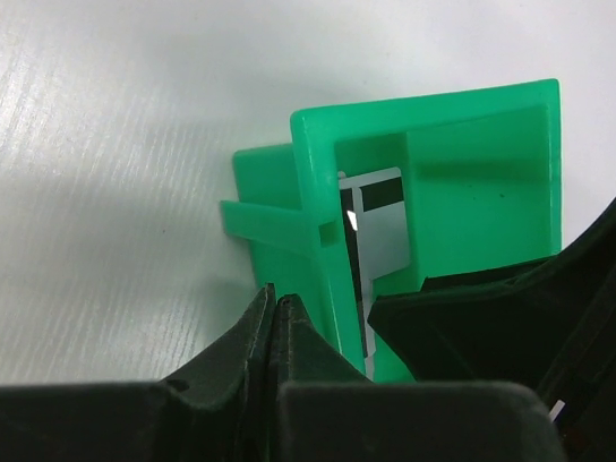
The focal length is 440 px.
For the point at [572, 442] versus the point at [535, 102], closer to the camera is the point at [572, 442].
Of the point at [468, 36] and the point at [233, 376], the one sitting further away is the point at [468, 36].
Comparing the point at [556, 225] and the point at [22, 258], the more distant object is the point at [556, 225].
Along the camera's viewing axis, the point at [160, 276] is 7.1 inches out.
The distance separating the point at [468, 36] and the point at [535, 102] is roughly 4.3 inches.
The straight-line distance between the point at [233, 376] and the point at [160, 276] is 4.5 inches.
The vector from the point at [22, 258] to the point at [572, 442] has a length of 7.3 inches.
